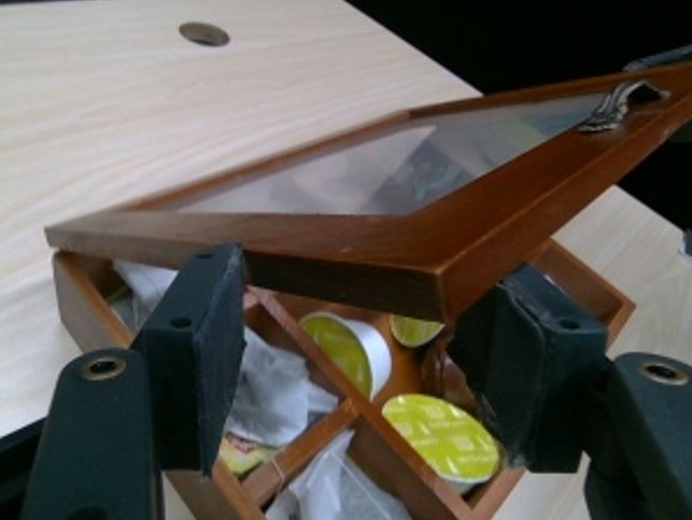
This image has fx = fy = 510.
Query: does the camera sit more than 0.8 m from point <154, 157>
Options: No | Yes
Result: No
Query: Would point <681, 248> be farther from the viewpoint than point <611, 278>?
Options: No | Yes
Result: Yes
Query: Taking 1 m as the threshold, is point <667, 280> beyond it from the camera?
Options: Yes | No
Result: No
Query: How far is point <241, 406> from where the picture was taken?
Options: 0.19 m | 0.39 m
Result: 0.19 m
